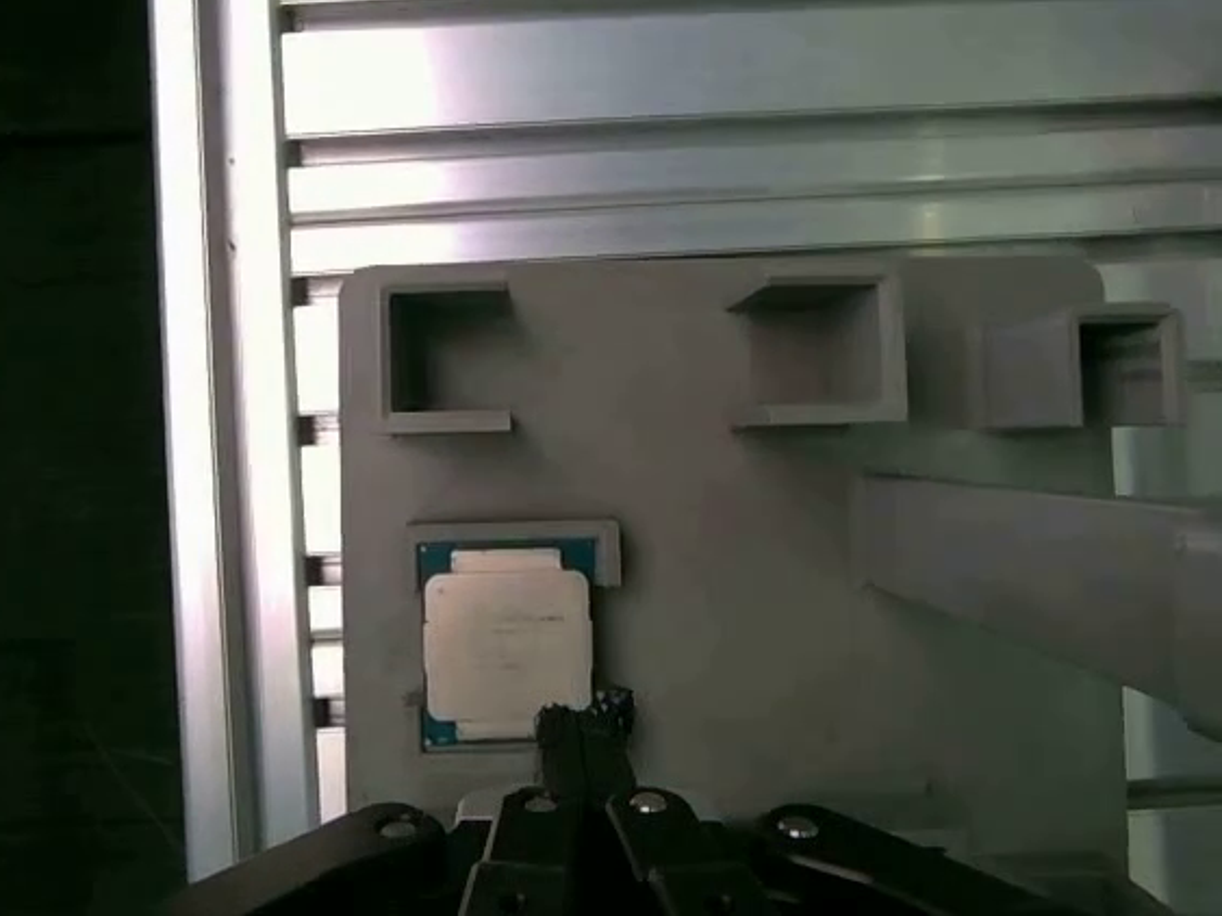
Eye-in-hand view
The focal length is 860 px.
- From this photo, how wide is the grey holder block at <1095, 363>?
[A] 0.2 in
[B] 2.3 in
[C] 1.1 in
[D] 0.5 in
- [C] 1.1 in
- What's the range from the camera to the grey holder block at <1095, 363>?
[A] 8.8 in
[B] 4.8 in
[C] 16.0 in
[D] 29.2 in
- [A] 8.8 in
